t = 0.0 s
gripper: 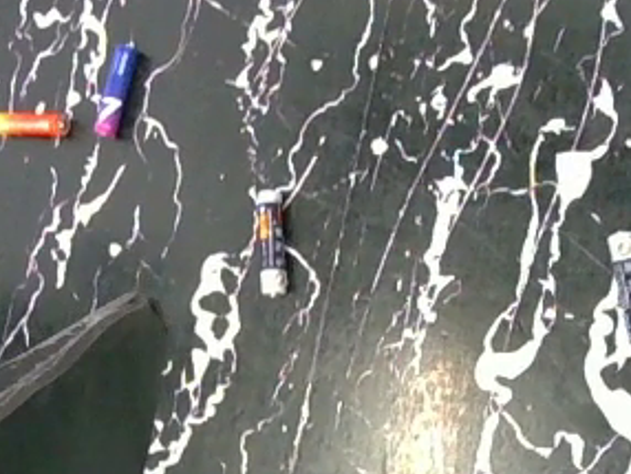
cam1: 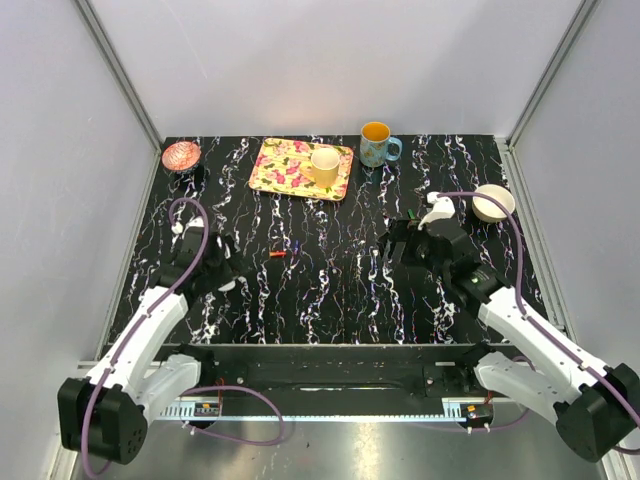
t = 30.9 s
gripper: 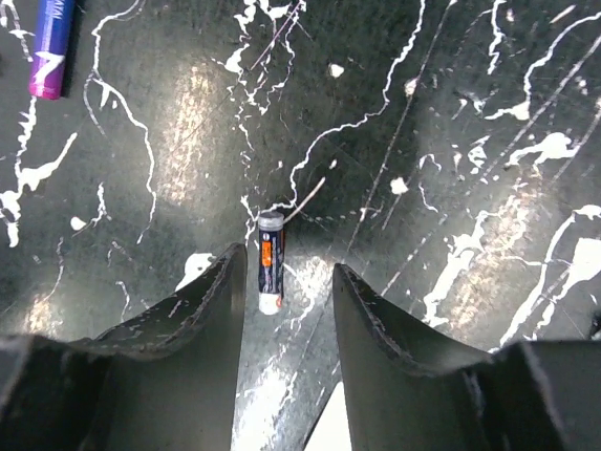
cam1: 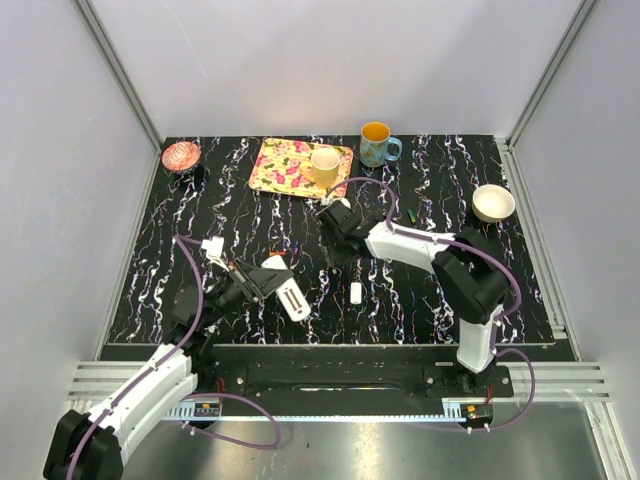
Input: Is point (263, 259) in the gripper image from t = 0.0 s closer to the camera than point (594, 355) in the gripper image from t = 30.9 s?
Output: No.
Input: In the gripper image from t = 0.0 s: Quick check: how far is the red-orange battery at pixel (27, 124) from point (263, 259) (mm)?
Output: 154 mm.
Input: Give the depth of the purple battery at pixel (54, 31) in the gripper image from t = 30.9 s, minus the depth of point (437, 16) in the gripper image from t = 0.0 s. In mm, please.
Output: -205 mm.
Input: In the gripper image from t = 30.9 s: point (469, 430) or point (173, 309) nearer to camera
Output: Point (469, 430).
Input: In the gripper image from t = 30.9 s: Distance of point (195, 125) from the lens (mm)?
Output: 156 mm.
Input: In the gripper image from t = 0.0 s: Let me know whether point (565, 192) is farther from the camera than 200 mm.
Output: Yes.
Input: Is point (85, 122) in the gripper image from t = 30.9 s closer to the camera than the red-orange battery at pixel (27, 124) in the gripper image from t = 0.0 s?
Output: Yes.
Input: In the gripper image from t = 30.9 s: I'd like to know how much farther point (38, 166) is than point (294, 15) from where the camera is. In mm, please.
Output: 28 mm.
